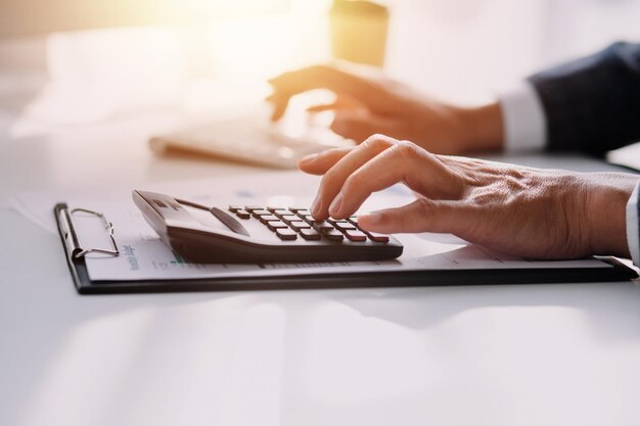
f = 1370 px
Question: How far back from the clipboard located at (311, 280) is the blurred keyboard located at (249, 142) along the optical axis in centimetres? Number only.
Answer: 40.6

Question: How far away from the viewer does the metal clipboard clip sit in centimetres? Number only.
Answer: 77.7

Question: Can you see whether the white shirt cuff located at (522, 119) or point (523, 349) is farther from the camera?
Answer: white shirt cuff located at (522, 119)

